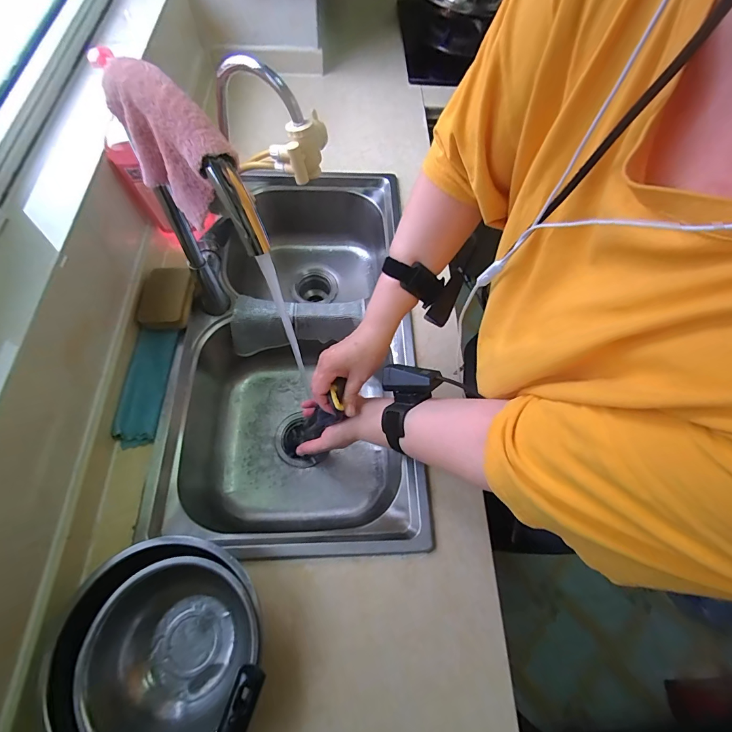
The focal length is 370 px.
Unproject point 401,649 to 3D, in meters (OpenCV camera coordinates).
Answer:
(0.045, 0.361, 0.476)

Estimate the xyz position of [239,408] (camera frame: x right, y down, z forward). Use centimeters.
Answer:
(-25.8, 8.6, 76.1)

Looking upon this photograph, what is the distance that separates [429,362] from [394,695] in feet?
1.498

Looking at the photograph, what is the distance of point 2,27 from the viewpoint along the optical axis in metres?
0.845

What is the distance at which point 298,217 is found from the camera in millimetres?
875

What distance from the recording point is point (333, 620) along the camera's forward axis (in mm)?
481

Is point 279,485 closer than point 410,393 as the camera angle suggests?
No

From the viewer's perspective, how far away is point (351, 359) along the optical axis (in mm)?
473

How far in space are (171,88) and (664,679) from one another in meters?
1.753

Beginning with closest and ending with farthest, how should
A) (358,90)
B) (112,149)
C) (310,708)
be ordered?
(310,708) → (112,149) → (358,90)

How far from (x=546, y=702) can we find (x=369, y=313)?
1.349 metres

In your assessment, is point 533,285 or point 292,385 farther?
point 292,385

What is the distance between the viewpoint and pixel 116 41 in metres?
0.661

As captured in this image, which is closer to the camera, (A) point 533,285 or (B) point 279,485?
(A) point 533,285

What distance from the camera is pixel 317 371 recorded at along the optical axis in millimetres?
486

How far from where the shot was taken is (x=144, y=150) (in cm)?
34.5

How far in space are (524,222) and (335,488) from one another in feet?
1.827

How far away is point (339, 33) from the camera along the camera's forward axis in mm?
1136

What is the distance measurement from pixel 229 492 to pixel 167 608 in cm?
24.3

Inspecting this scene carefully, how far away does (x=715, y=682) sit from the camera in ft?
3.563

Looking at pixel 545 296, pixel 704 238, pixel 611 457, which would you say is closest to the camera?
pixel 704 238

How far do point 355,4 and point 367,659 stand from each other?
1.558 m

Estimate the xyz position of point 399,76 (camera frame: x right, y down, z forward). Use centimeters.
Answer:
(9.0, -77.1, 99.5)
